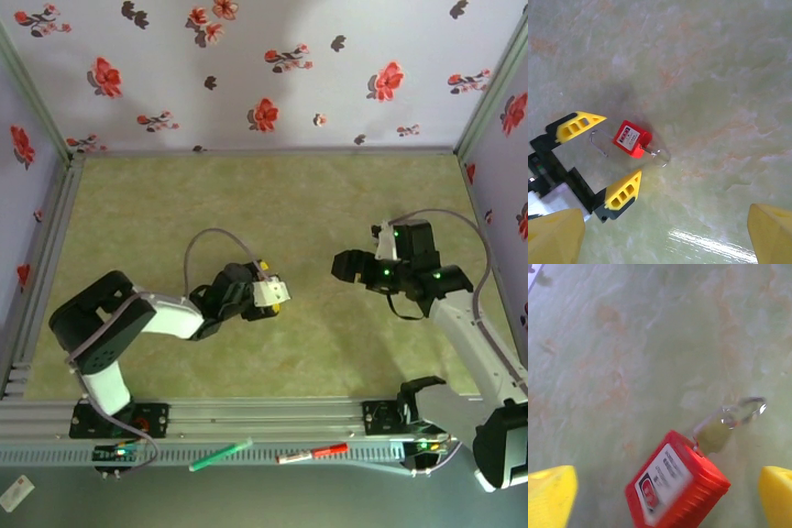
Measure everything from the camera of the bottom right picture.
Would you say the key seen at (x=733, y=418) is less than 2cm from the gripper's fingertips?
no
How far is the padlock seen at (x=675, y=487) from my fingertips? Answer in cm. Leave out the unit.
1.4
